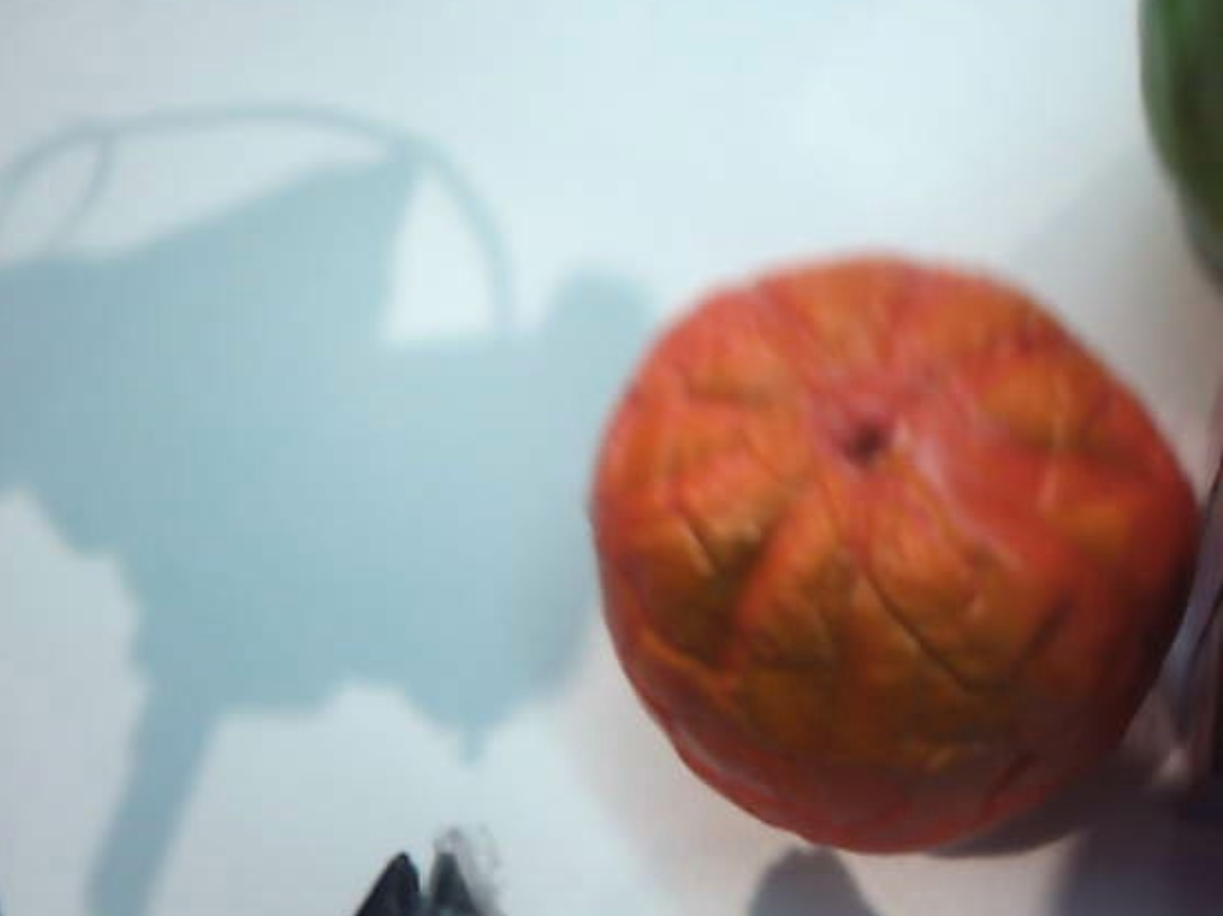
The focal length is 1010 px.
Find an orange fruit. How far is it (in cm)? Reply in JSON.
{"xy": [899, 528], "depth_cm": 10.0}
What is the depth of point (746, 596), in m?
0.106
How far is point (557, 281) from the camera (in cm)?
21.7
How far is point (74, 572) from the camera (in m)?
0.266
